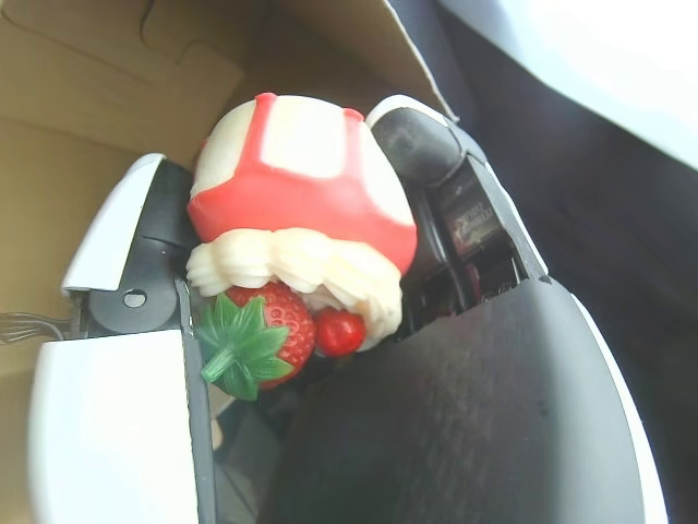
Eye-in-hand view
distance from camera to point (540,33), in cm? Roughly 28.5 cm from the viewpoint.
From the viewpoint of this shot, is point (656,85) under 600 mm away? Yes
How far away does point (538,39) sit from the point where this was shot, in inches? The camera is 11.5 in from point (538,39).
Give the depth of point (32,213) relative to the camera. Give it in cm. Estimated at 22.7 cm.
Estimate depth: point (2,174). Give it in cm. Close to 20.1 cm.
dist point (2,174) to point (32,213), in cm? I get 3.2 cm.
